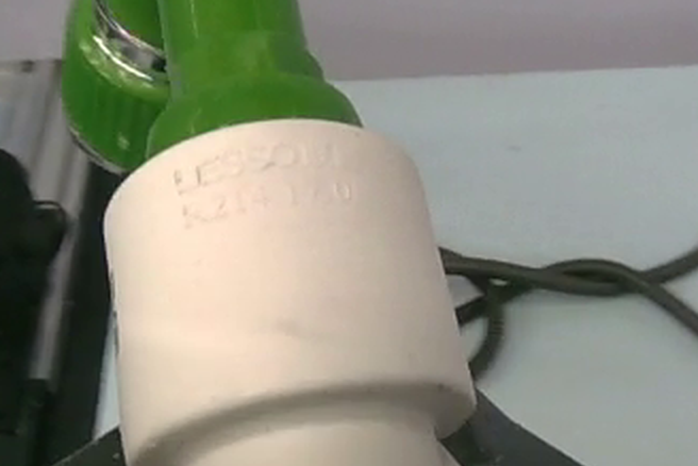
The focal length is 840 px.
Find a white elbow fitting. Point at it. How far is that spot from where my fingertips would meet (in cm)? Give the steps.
Where the fingertips would meet: pixel (319, 367), depth ~ 14.9 cm
White elbow fitting: pixel (296, 384), depth ~ 7.9 cm
Ahead = object depth - fingertip depth = 7.9 - 14.9 = -7.0 cm
Right of the fingertips ~ -0.2 cm
Down from the fingertips ~ -0.6 cm
Straight-line distance = sqrt(ahead**2 + right**2 + down**2) = sqrt((-7.0)**2 + (-0.2)**2 + (-0.6)**2) = 7.0 cm
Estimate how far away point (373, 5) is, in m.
0.770
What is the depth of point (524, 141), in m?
0.709
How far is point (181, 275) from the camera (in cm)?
8.6
